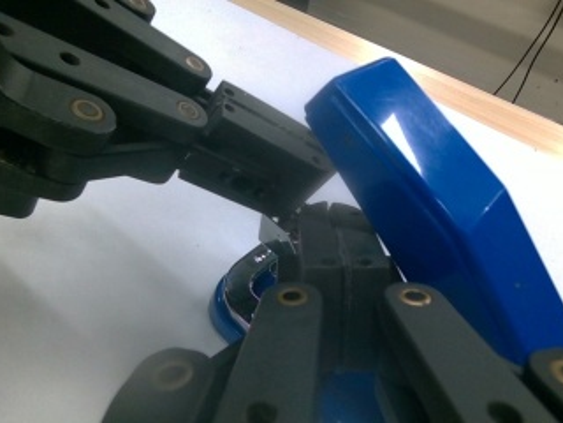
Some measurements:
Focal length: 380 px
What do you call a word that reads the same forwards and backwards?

A palindrome

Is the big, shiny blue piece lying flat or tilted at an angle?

It is tilted at an angle.

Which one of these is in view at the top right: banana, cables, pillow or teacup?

Cables

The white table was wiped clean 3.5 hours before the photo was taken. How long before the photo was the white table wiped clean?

3.5 hours

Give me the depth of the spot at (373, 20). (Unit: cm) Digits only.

131.9

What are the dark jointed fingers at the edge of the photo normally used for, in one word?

Gripping

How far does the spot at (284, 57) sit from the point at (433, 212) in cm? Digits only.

24.5

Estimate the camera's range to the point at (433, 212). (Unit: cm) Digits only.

7.6

